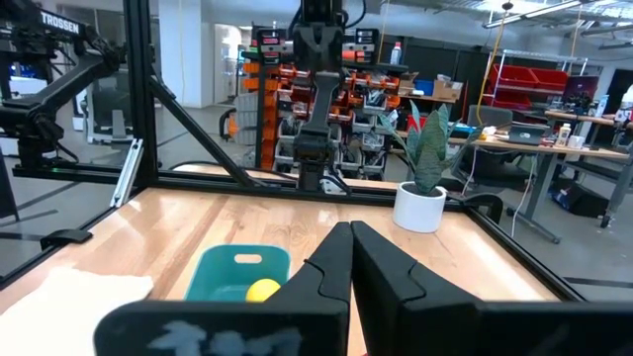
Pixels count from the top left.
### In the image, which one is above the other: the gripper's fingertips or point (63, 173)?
point (63, 173)

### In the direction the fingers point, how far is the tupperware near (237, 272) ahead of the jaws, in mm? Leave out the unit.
240

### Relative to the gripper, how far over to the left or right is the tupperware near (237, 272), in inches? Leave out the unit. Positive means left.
4.4

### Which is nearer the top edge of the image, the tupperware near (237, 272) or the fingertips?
the fingertips

